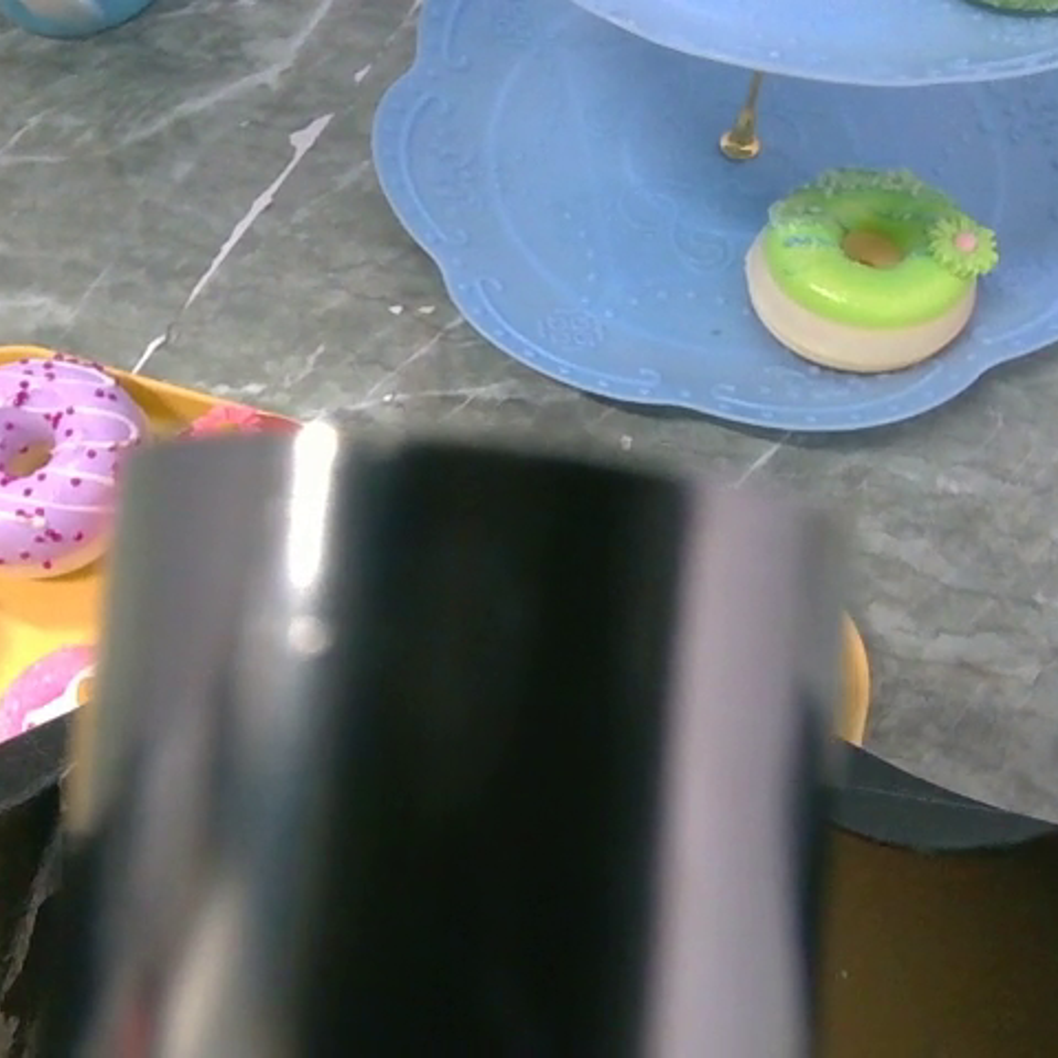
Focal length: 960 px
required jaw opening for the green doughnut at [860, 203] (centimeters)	6.6
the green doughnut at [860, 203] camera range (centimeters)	29.8
